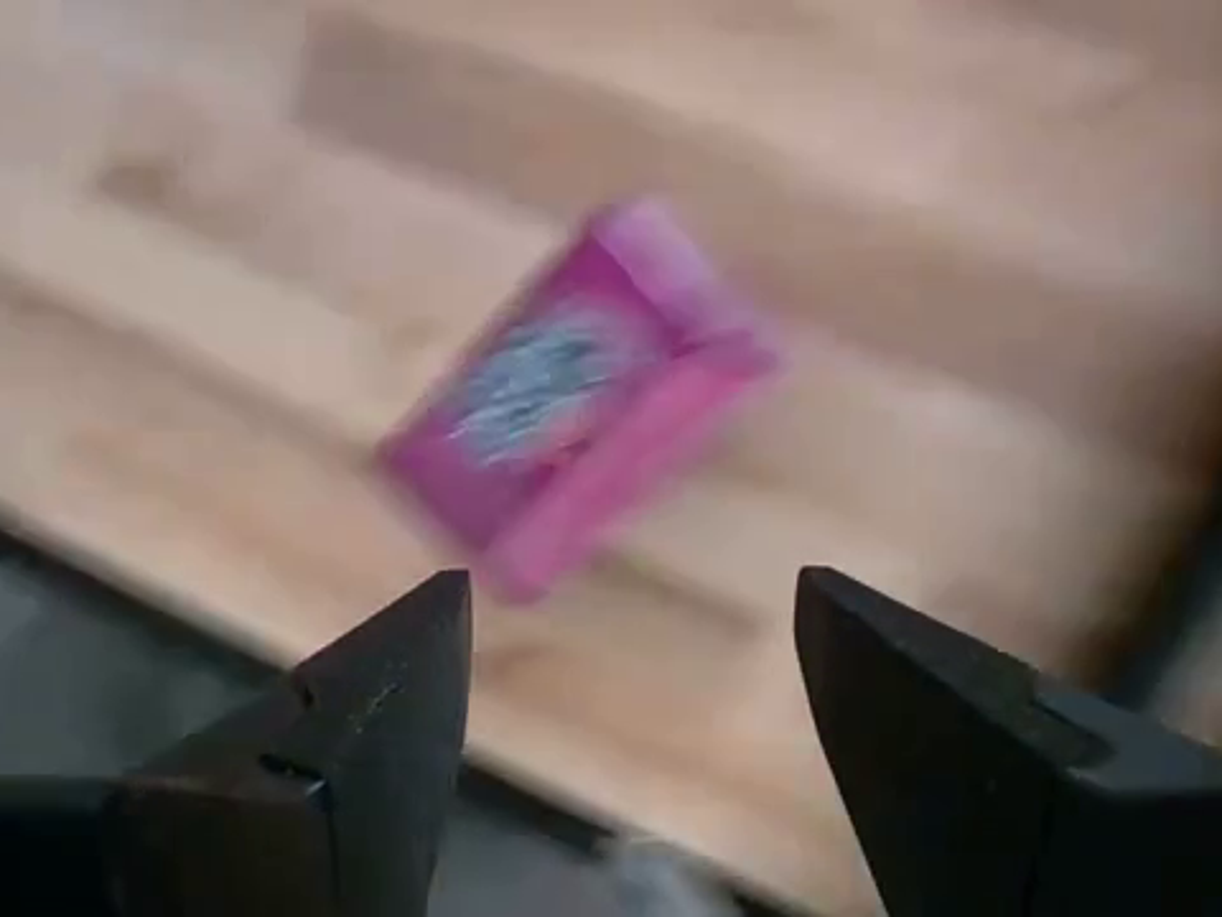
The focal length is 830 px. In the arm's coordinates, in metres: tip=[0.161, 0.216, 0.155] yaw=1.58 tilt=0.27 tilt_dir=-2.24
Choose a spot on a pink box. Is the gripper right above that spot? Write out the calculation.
Pink box: pixel (581, 403)
Spot straight below the gripper: (708, 422)
Offset right in the picture ≈ -0.018 m
Offset up in the picture ≈ 0.020 m
Picture right, in the arm's axes = (cos(yaw), sin(yaw)) = (cos(1.58), sin(1.58)) = (-0.009, 1.000)
Picture up, in the arm's axes = (-sin(yaw), cos(yaw)) = (-1.000, -0.009)
Move = offset right × picture right + offset up × picture up = -0.018 × (-0.009, 1.000) + 0.020 × (-1.000, -0.009) = (-0.020, -0.018) m
Target = tip + move = (0.161, 0.216) + (-0.020, -0.018) = (0.141, 0.198) m
Distance to move = √((-0.020)² + (-0.018)²) = 0.027 m
Lined up (within 0.02 m)? 0.027 ≥ 0.02, so no
